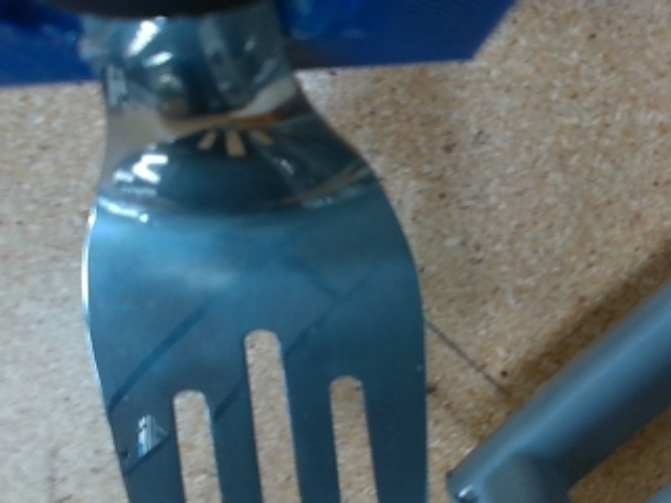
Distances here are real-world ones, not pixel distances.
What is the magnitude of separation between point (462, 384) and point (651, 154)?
7.5cm

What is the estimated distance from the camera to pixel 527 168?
157 mm

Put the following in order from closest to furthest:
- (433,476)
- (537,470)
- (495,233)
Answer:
(537,470), (495,233), (433,476)

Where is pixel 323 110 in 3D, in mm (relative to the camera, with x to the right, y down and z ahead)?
(-5, -34, 157)

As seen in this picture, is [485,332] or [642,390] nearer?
[642,390]

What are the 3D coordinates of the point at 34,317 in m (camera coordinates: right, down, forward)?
(-0.086, 0.019, 0.179)

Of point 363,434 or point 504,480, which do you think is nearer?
point 504,480

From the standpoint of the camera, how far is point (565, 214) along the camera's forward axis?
15.9 centimetres

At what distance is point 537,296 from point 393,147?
0.053 meters

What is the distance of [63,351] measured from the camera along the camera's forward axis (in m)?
0.181

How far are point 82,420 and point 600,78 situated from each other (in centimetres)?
16.6

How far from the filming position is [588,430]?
144mm

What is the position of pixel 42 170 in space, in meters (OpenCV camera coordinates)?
(-0.078, -0.020, 0.167)

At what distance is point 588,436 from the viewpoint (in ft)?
0.475

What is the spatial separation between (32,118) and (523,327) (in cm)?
13.7

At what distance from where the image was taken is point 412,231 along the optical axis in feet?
0.536

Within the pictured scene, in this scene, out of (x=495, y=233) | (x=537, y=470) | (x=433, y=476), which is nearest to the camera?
(x=537, y=470)

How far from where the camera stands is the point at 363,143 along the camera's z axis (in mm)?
158

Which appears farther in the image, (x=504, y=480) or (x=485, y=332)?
(x=485, y=332)

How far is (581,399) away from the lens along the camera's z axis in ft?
0.469

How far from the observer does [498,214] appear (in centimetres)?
16.0

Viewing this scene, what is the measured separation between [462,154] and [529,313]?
45 mm

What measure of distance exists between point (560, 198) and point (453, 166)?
0.089ft
